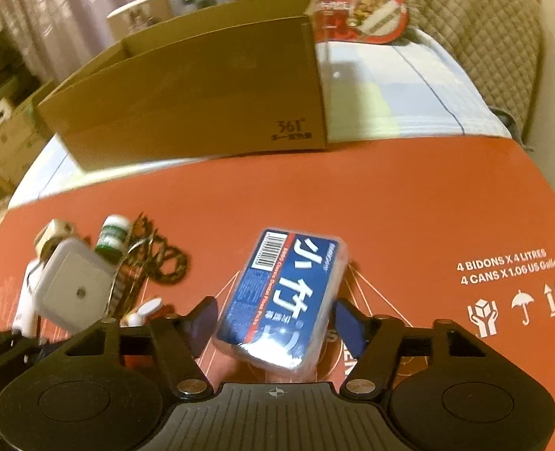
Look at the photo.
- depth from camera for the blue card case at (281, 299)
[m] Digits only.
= 0.126
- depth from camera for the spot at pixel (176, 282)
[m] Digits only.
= 0.203
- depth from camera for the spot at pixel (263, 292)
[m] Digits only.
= 0.130
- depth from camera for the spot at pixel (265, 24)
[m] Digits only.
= 0.170
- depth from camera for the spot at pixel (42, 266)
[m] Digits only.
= 0.232
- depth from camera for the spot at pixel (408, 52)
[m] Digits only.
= 0.397
